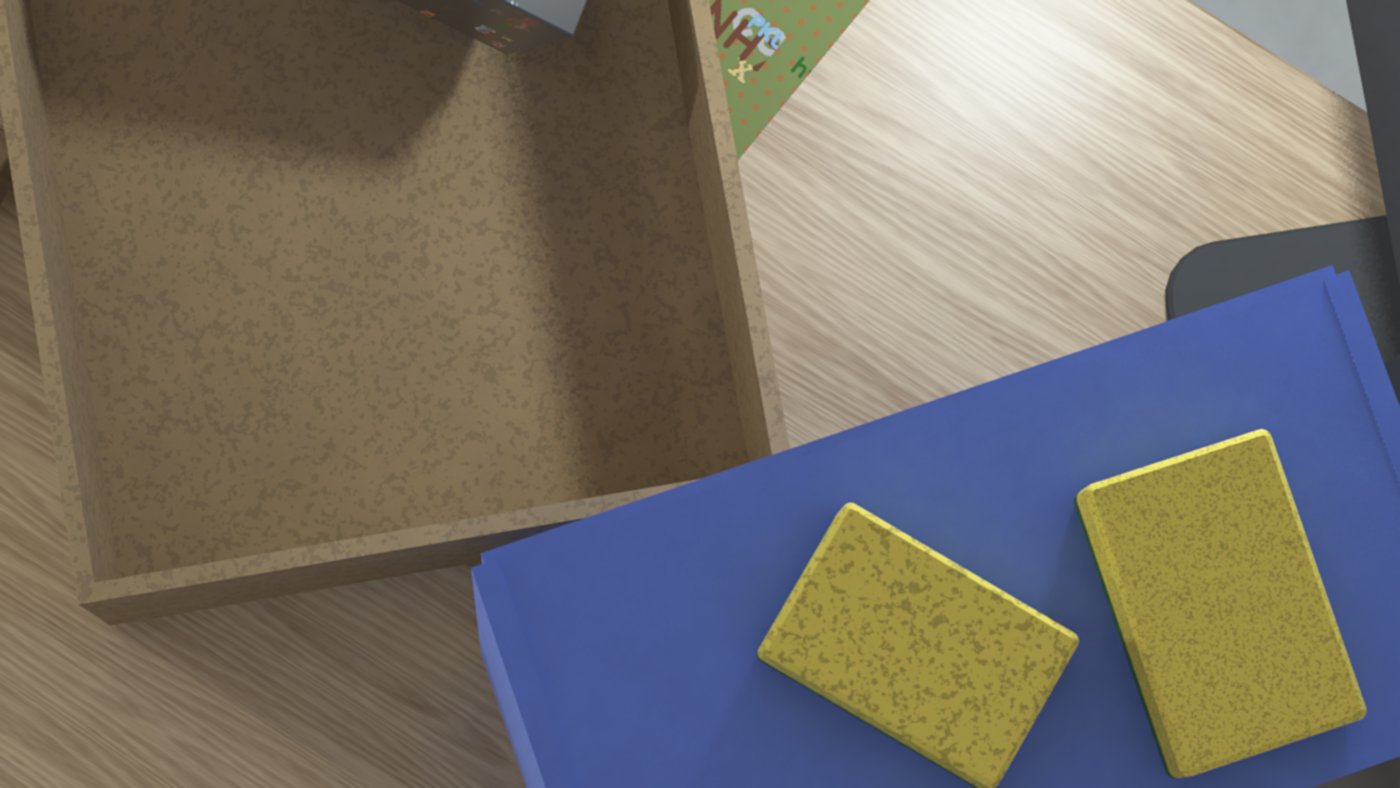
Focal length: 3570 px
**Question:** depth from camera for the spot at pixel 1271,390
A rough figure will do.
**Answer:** 4 ft

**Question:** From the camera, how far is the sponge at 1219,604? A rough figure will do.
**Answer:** 4 ft

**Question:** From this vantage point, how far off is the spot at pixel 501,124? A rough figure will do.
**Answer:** 5 ft

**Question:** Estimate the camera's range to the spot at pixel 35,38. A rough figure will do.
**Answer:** 5 ft

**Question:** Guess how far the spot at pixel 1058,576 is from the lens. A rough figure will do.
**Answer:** 4 ft

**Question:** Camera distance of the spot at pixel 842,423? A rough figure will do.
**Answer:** 5 ft

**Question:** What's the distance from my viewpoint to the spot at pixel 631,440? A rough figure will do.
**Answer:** 5 ft

